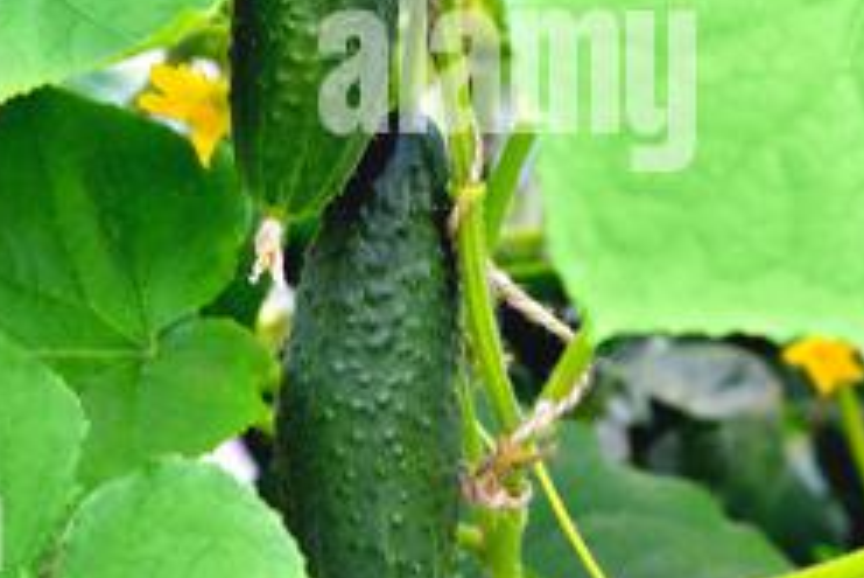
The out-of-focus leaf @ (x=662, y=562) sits 0.95 m from the camera.
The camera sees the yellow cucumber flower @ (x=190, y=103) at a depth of 0.84 m.
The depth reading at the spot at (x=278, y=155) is 0.72 m.
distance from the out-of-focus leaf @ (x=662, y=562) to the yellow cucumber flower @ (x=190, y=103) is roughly 0.20 m
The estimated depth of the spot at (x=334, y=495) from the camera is 0.74 m.
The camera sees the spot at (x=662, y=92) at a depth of 0.64 m.
